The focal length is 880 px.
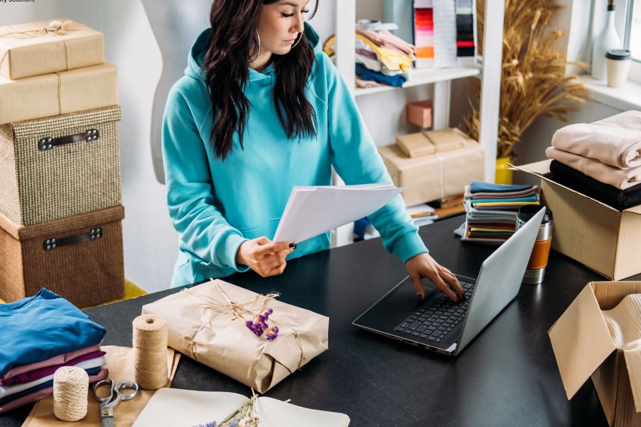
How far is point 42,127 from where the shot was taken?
2.57 meters

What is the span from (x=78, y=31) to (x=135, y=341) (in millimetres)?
1477

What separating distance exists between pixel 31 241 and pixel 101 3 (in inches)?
35.4

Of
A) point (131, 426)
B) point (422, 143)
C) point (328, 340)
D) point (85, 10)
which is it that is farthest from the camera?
point (422, 143)

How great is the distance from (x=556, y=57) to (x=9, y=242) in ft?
7.38

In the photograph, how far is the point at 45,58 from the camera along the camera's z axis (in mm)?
2553

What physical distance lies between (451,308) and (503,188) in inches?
17.9

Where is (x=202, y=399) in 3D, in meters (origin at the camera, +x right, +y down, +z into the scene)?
(-0.20, 0.32, 1.52)

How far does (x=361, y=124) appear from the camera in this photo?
2.24 m

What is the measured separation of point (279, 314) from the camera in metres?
1.70

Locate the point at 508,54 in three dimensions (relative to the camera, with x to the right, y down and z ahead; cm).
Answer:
(79, -67, 373)

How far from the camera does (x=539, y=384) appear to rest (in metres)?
1.63

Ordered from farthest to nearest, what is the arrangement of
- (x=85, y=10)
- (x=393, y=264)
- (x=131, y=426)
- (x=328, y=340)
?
(x=85, y=10), (x=393, y=264), (x=328, y=340), (x=131, y=426)

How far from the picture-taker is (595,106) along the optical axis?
144 inches

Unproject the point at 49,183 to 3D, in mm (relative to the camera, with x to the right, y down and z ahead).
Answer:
(-823, -91, 2655)

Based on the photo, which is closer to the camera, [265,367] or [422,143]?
[265,367]

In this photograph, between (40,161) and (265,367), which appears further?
(40,161)

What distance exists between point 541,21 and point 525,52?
6.0 inches

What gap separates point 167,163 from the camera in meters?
2.10

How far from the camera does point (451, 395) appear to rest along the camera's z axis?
158cm

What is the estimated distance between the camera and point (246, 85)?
2.11 m

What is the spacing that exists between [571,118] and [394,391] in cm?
249

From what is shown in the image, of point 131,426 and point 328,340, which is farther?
point 328,340
